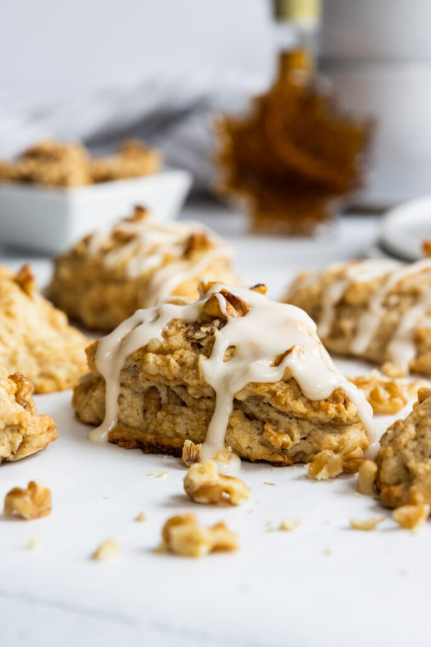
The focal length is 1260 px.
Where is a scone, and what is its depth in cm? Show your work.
Pixel: (223, 381)
Edge pixels: (91, 369), (365, 400)
Apparent size = √((365 − 91)² + (400 − 369)²) = 276 px
Physical size ≈ 9.1 cm
Depth = focal length × physical size / apparent size = 1260 × 9.1 / 276 = 41.5 cm
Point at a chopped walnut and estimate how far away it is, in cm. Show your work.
Pixel: (196, 537)
Edge pixels: (161, 532), (238, 541)
Apparent size = √((238 − 161)² + (541 − 532)²) = 78 px
Physical size ≈ 2.2 cm
Depth = focal length × physical size / apparent size = 1260 × 2.2 / 78 = 35.5 cm
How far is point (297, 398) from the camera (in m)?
0.40
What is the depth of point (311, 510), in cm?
38.0
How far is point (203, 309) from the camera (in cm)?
42.8
